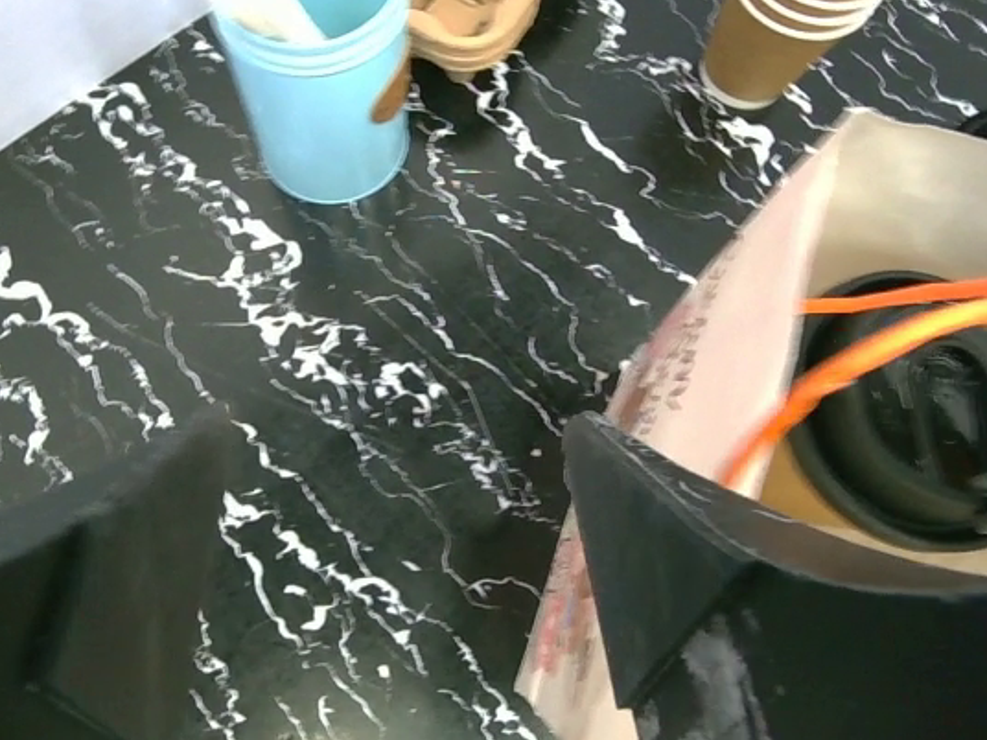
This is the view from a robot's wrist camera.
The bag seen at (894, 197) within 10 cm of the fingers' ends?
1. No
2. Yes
1. No
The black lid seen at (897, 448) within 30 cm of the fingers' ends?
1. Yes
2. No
1. Yes
